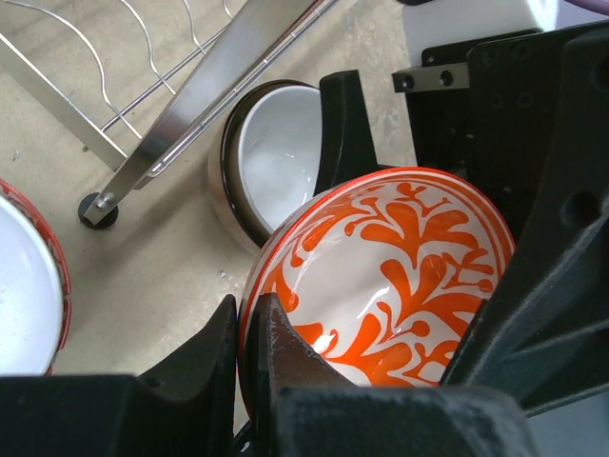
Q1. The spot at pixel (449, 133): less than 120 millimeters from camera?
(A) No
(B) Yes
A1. A

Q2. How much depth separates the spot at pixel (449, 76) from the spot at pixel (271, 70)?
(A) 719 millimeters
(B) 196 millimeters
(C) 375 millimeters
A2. B

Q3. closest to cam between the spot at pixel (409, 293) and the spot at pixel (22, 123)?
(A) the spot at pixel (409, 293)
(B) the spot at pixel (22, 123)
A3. A

